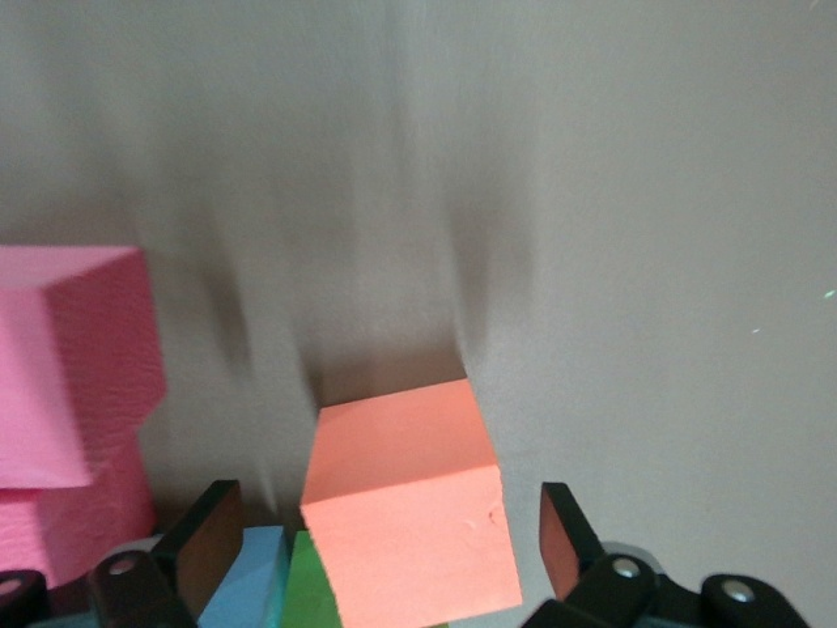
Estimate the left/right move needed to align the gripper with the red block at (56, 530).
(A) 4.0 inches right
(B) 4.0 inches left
B
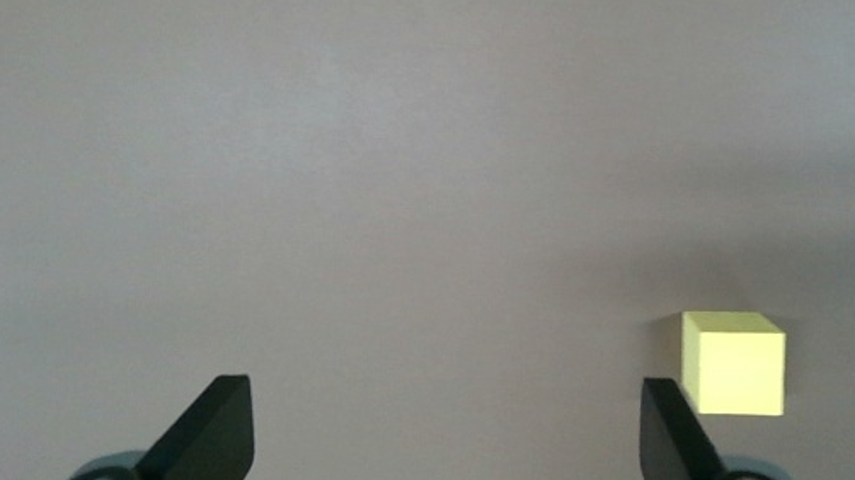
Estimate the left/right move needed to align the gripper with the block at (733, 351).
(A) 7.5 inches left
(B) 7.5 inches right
B
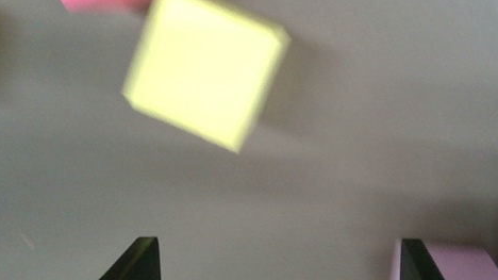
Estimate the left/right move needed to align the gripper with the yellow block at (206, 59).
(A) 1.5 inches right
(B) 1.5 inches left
B
